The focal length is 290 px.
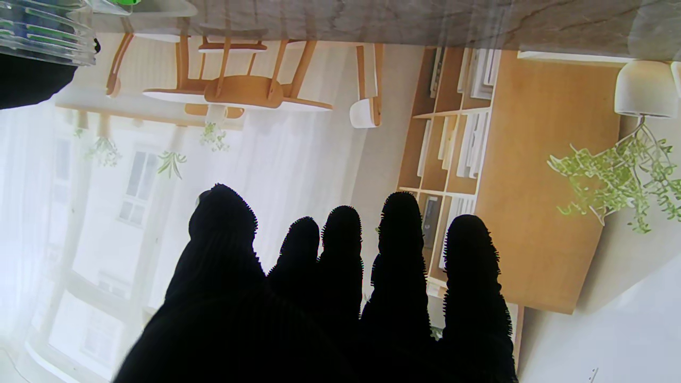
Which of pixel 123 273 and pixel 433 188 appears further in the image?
pixel 123 273

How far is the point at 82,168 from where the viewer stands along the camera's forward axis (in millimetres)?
648

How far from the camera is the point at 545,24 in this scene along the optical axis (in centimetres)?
32.7

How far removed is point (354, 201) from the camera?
1.499 feet

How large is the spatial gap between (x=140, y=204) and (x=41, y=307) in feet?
1.23

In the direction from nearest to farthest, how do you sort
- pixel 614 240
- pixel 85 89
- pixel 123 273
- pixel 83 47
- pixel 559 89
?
pixel 83 47 < pixel 614 240 < pixel 559 89 < pixel 123 273 < pixel 85 89

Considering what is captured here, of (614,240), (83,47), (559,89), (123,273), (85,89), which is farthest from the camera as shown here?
(85,89)

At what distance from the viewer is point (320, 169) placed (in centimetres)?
47.8

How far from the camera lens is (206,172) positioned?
1.775ft

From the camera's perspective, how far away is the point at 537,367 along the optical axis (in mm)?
417

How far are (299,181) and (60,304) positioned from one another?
2.077 feet

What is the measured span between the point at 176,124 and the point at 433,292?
56.2 centimetres

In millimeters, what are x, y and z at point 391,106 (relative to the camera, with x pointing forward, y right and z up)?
(458, 92, 140)

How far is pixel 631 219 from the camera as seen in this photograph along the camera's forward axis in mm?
368

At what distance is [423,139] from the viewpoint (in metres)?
0.44

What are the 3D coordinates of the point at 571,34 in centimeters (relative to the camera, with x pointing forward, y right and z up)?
(34.2, 28.6, 19.3)

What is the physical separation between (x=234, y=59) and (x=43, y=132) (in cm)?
49.8

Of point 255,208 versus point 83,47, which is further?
point 255,208

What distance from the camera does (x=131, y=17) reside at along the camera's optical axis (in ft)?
1.64

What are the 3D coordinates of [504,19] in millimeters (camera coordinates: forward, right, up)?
(331, 198, 202)

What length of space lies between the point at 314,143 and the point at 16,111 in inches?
29.05

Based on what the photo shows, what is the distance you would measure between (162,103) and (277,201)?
34.1cm
